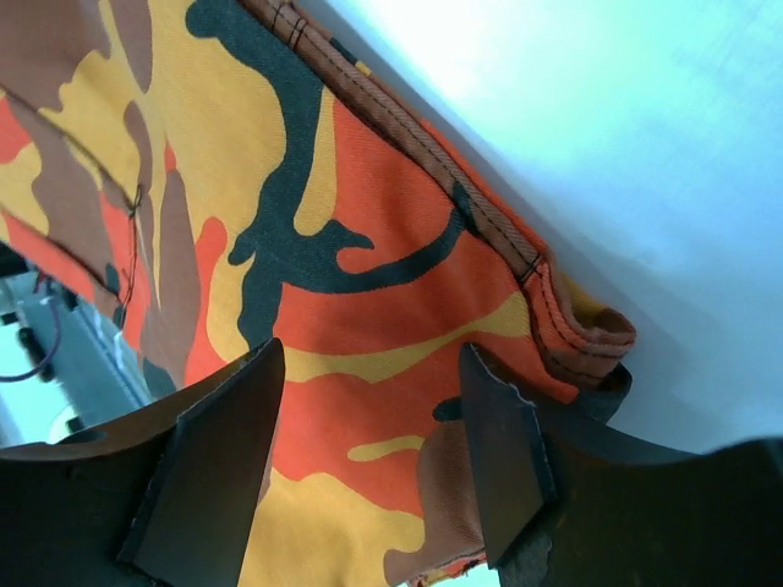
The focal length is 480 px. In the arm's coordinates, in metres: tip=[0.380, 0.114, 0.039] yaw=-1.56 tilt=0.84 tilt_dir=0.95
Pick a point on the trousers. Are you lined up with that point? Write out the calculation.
Trousers: at (356, 263)
Where the gripper would land if lowered vertically: (371, 354)
Offset right in the image ≈ -0.004 m
Offset up in the image ≈ 0.030 m
Image right, in the arm's axes = (cos(yaw), sin(yaw)) = (cos(-1.56), sin(-1.56)) = (0.011, -1.000)
Image up, in the arm's axes = (-sin(yaw), cos(yaw)) = (1.000, 0.011)
Move = offset right × image right + offset up × image up = -0.004 × (0.011, -1.000) + 0.030 × (1.000, 0.011) = (0.030, 0.004) m
Target = tip + move = (0.380, 0.114) + (0.030, 0.004) = (0.410, 0.118) m
Length of the move = √(0.030² + 0.004²) = 0.030 m
Lined up (within 0.02 m)? 0.030 ≥ 0.02, so no
